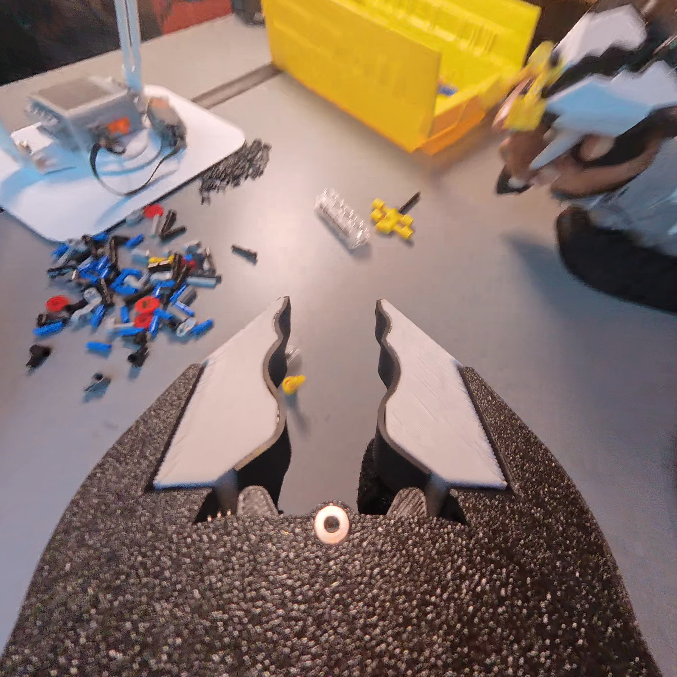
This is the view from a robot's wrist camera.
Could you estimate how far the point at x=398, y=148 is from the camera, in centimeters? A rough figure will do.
37 centimeters
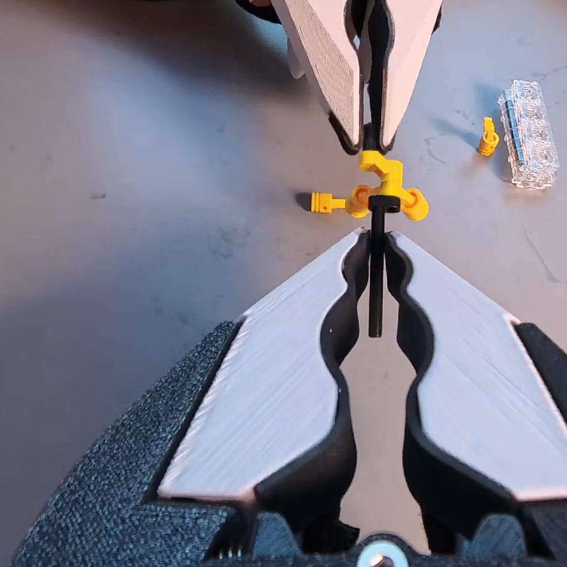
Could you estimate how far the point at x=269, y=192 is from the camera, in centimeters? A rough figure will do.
23 centimeters
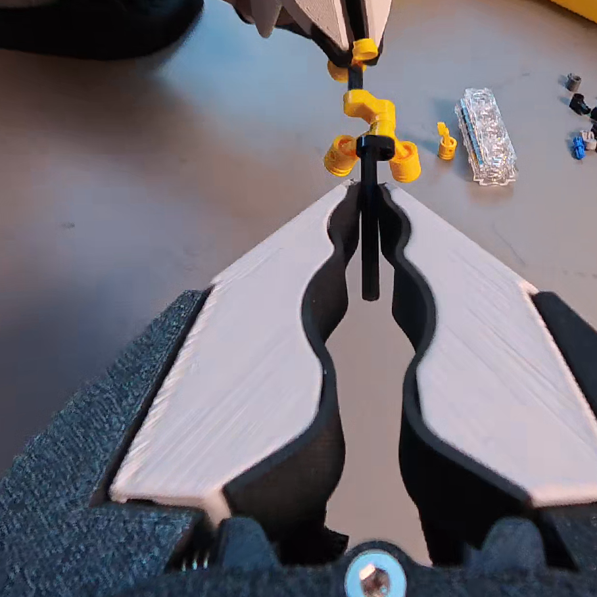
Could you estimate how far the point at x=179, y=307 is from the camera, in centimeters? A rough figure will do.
10 centimeters
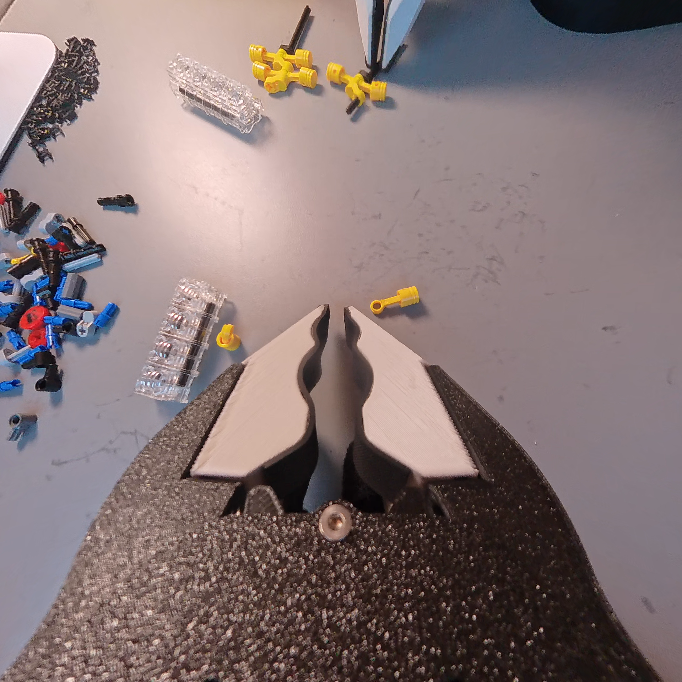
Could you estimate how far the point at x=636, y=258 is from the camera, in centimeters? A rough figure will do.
16 centimeters
